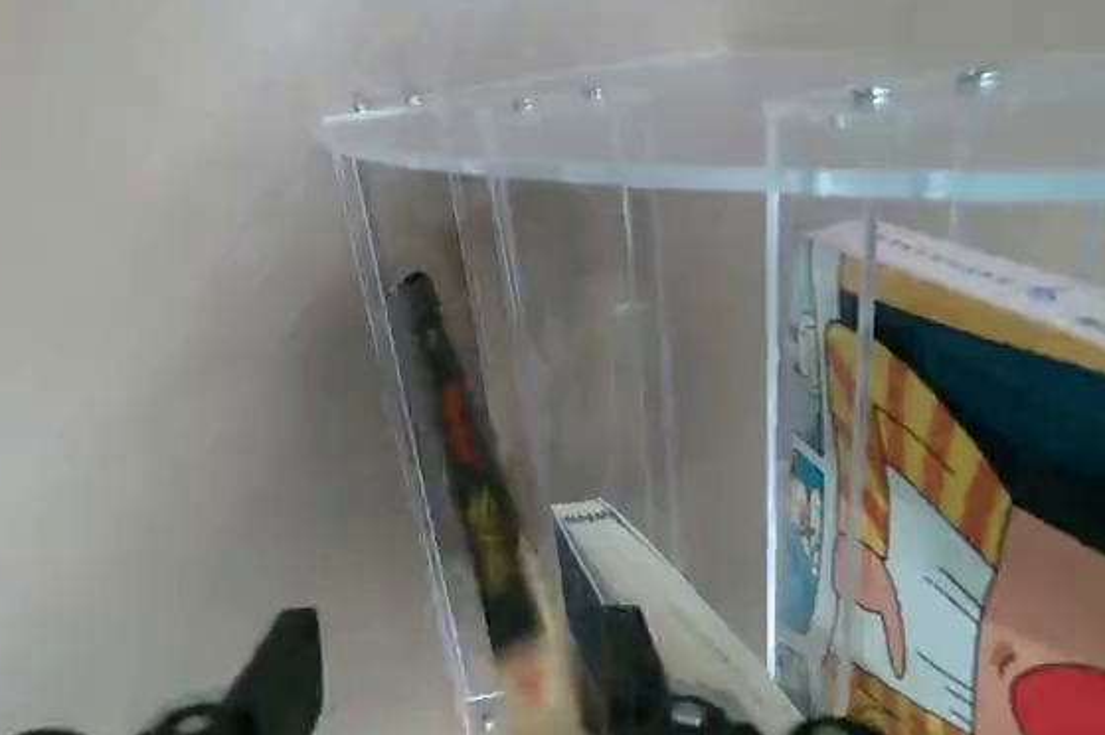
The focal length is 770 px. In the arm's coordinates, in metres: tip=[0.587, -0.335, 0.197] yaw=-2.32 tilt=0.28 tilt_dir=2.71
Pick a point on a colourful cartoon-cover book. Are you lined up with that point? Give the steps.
Colourful cartoon-cover book: at (991, 631)
Going straight down, the gripper lands at: (450, 332)
Error right in the picture ~ 0.086 m
Error up in the picture ~ 0.019 m (measured in the arm's xy plane; from this camera angle, the point appears below the landing spot)
Picture right, in the arm's axes = (cos(yaw), sin(yaw)) = (cos(-2.32), sin(-2.32)) = (-0.681, -0.732)
Picture up, in the arm's axes = (-sin(yaw), cos(yaw)) = (0.732, -0.681)
Move = error right * picture right + error up * picture up = 0.086 * (-0.681, -0.732) + 0.019 * (0.732, -0.681) = (-0.045, -0.076) m
New position = tip + move = (0.587, -0.335) + (-0.045, -0.076) = (0.542, -0.411) m
Distance to move = sqrt((-0.045)**2 + (-0.076)**2) = 0.088 m
Lined up (within 0.02 m)? 0.088 >= 0.02, so no
